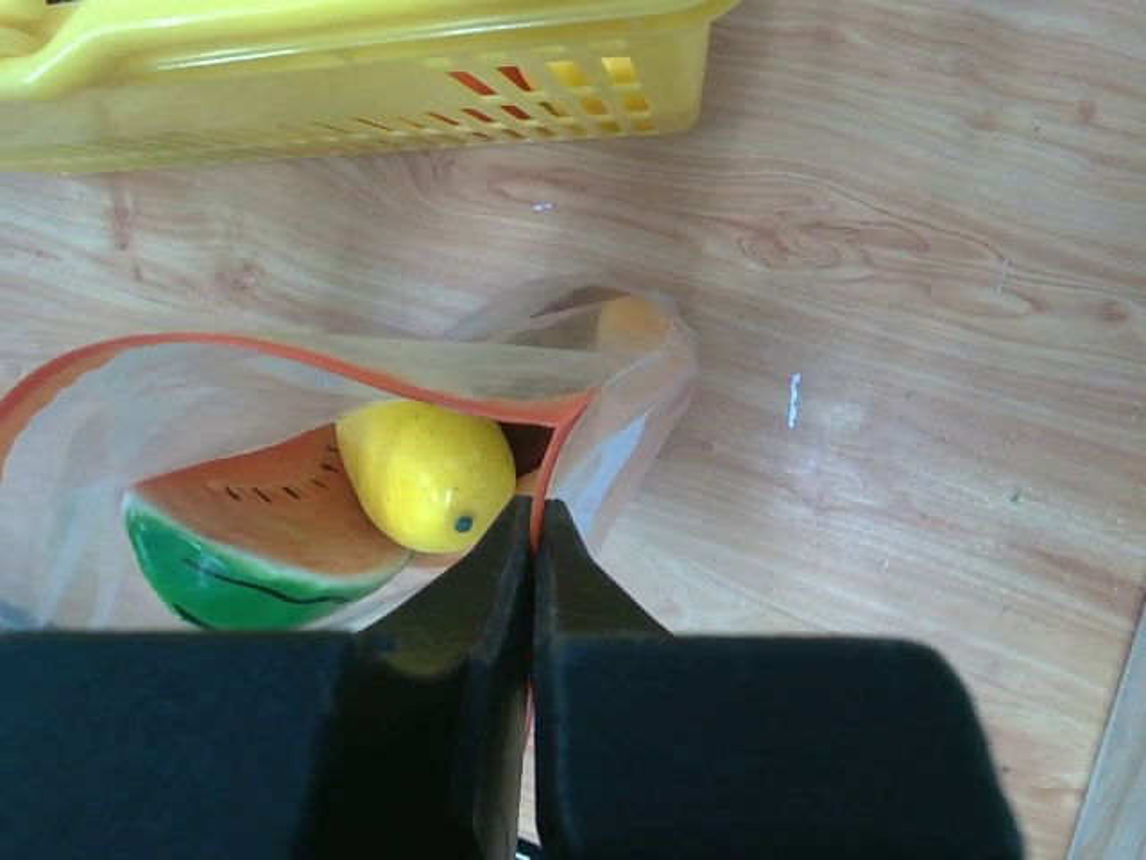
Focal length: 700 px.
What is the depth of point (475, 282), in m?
0.367
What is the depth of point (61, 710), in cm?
3.1
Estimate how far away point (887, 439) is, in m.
0.328
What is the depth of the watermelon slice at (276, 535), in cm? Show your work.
True span ≈ 7.5 cm
Edge pixels: (146, 575), (360, 510)
Span in pixels = √((360 − 146)² + (575 − 510)²) = 224 px
Depth = focal length × true span / span in pixels = 700 × 7.5 / 224 = 23.4 cm
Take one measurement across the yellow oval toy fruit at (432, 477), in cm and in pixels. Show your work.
True span ≈ 6.6 cm
Edge pixels: (350, 477), (514, 477)
Span in pixels = 514 − 350 = 164 px
